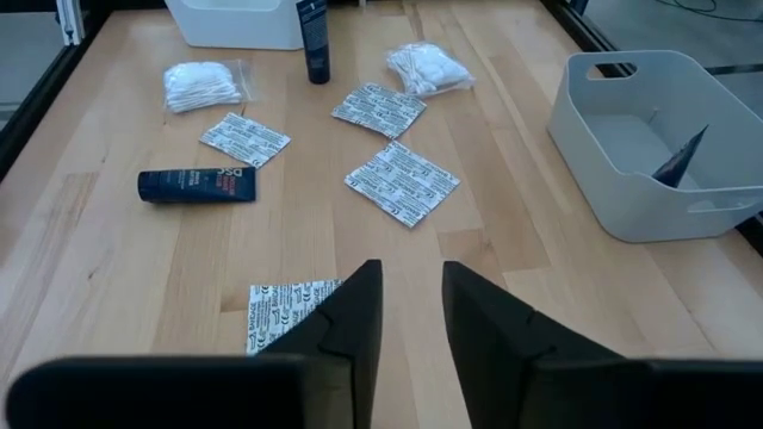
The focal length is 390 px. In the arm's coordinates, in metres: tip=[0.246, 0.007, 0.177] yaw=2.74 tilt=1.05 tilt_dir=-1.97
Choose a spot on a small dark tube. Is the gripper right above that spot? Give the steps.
Small dark tube: pixel (208, 185)
Going straight down, the gripper lands at: (394, 424)
Offset right in the image ≈ -0.174 m
Offset up in the image ≈ 0.199 m
Image right, in the arm's axes = (cos(yaw), sin(yaw)) = (cos(2.74), sin(2.74)) = (-0.920, 0.391)
Image up, in the arm's axes = (-sin(yaw), cos(yaw)) = (-0.391, -0.920)
Move = offset right * image right + offset up * image up = -0.174 * (-0.920, 0.391) + 0.199 * (-0.391, -0.920) = (0.082, -0.251) m
Target = tip + move = (0.246, 0.007) + (0.082, -0.251) = (0.328, -0.244) m
Distance to move = sqrt(0.082^2 + (-0.251)^2) = 0.264 m
Lined up (within 0.02 m)? 0.264 >= 0.02, so no
